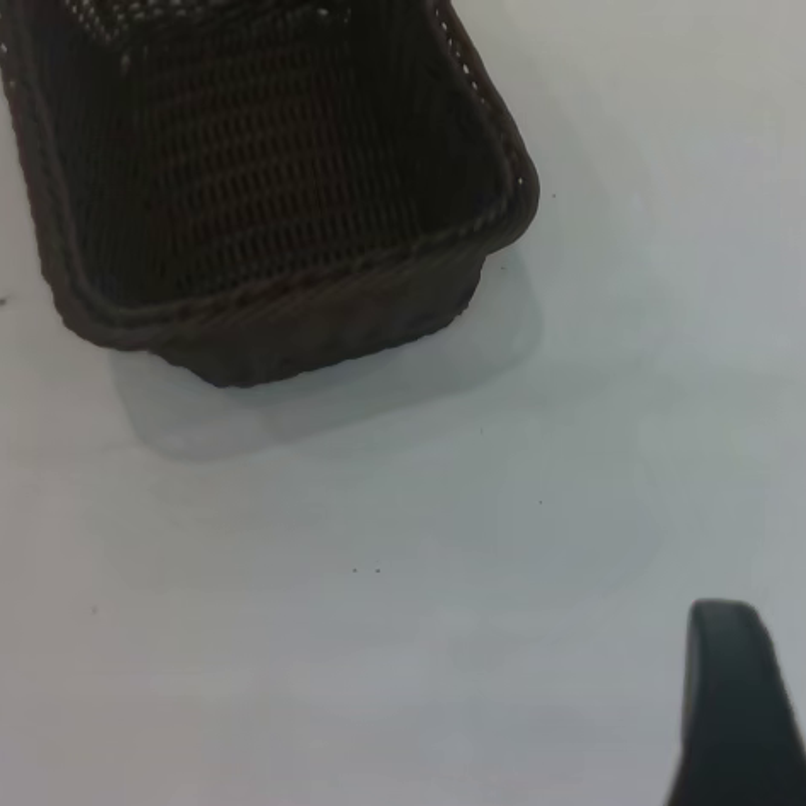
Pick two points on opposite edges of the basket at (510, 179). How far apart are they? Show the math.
Actual size: about 19.7 cm
Opposite edges: (28, 193), (539, 193)
Size in the image = 539 - 28 = 511 px
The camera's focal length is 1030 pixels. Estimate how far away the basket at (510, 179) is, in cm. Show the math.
Depth = focal length * actual size / size in the image = 1030 * 19.7 / 511 = 39.7 cm
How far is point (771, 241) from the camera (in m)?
0.564
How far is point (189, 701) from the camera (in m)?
0.423
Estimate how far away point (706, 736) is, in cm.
9.4
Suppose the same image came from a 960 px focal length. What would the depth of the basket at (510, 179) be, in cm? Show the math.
Depth = focal length * actual size / size in the image = 960 * 19.7 / 511 = 37.0 cm
